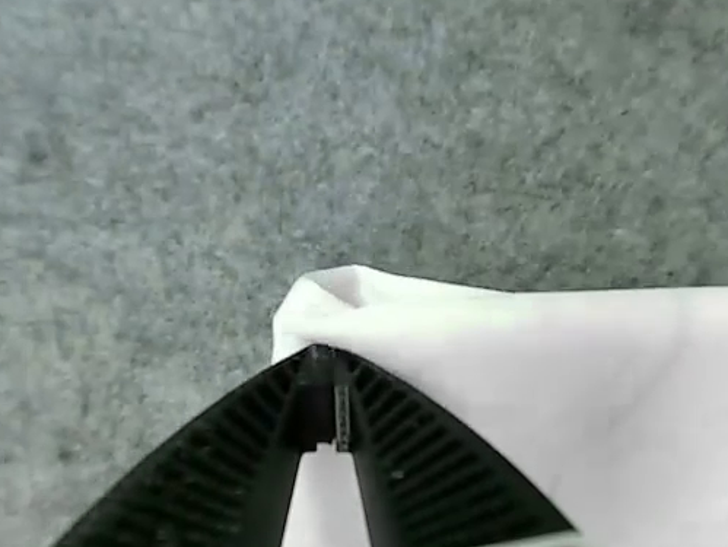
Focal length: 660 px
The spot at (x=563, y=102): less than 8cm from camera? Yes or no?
No
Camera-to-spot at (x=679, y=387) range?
13.1cm
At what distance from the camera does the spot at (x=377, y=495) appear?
9.2cm
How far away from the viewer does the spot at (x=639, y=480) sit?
13.5cm
